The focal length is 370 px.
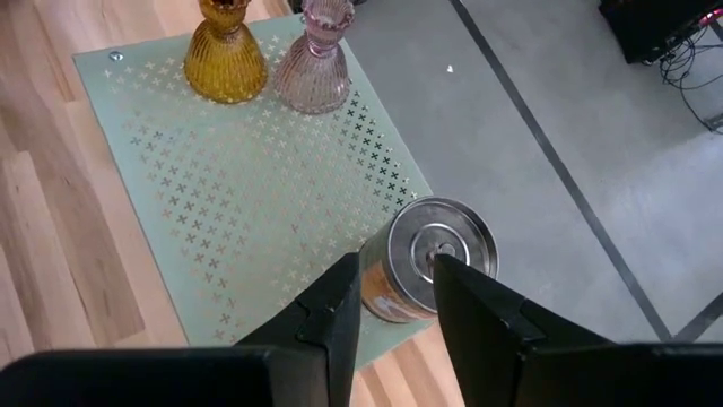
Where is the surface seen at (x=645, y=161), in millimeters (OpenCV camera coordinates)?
(1507, -233, 1971)

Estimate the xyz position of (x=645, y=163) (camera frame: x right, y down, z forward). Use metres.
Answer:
(1.502, -0.220, 1.964)

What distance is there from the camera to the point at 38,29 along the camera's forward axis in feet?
1.43

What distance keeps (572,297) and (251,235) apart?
1636mm

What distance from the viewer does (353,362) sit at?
88mm

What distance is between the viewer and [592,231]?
170.4 cm

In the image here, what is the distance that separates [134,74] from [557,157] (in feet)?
6.15

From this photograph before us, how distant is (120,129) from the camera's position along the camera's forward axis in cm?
27.9

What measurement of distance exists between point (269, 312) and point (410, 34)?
1.79m

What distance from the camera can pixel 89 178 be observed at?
399 millimetres

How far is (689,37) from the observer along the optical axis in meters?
2.21

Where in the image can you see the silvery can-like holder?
(429, 260)

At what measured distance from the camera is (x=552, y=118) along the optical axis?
6.162 feet

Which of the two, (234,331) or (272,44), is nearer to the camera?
(234,331)

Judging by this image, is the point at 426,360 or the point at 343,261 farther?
the point at 426,360

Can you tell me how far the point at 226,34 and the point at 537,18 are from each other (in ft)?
7.70

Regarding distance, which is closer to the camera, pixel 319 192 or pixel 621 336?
pixel 319 192

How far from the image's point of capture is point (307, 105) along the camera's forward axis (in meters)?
0.33
